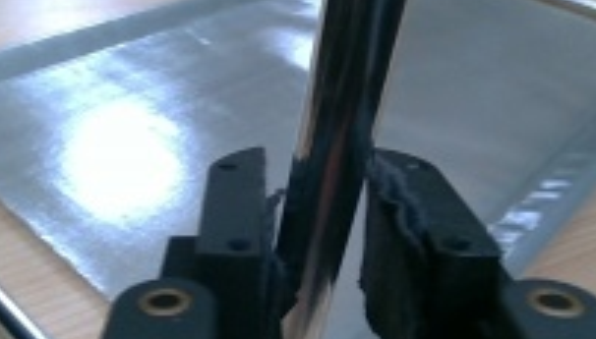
(1) The upright chrome post at (352, 137) or the spot at pixel (75, 110): which one is farther away from the camera?
Solution: The spot at pixel (75, 110)
(2) Give me the depth of the spot at pixel (340, 308).
Solution: Approx. 226 millimetres
(3) What's the camera's distance to the spot at pixel (579, 246)?
Solution: Approx. 272 millimetres
(4) What distance separates the spot at pixel (134, 45) from the camera?
Solution: Approx. 372 millimetres
(5) Given the spot at pixel (556, 193) and the spot at pixel (441, 19), return the one closer to the camera.
Solution: The spot at pixel (556, 193)
